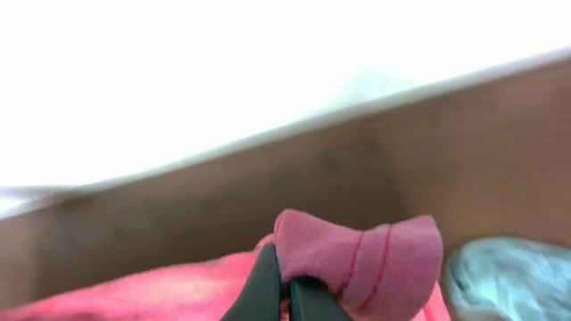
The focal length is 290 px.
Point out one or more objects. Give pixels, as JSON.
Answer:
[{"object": "folded hem", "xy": [375, 259]}]

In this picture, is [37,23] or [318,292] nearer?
[318,292]

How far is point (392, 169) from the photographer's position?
1.494 feet

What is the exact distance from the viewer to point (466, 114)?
1.494 feet

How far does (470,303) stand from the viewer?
35.8 centimetres

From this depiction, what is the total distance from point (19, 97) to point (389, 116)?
0.53 meters

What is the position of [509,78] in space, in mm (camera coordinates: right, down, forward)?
(362, -128, 457)

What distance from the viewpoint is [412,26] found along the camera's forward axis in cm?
36.6

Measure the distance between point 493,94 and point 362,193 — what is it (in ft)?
0.86

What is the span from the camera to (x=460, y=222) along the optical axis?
397mm

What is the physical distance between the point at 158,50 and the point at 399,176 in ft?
1.24

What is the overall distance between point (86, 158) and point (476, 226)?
62.6 cm

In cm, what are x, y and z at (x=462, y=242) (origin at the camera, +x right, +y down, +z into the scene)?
(24.3, 11.2, 38.8)

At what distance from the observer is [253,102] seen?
0.45 metres

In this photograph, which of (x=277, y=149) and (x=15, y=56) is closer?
(x=15, y=56)

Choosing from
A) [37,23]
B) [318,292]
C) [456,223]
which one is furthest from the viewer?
[456,223]

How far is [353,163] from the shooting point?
0.48 m

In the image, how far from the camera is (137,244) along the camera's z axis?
537 mm
